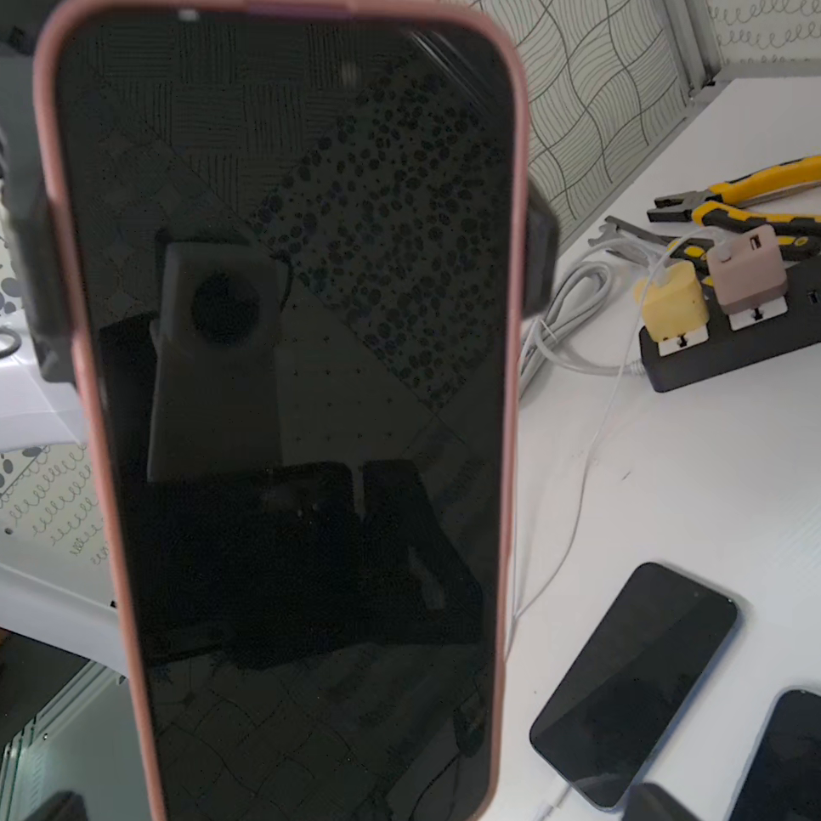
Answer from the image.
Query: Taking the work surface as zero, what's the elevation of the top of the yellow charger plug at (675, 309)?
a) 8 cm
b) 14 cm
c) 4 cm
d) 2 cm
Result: a)
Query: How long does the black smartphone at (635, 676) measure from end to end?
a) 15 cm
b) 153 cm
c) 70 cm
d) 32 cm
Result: a)
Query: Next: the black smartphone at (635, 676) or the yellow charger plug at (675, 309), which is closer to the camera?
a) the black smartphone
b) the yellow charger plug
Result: a)
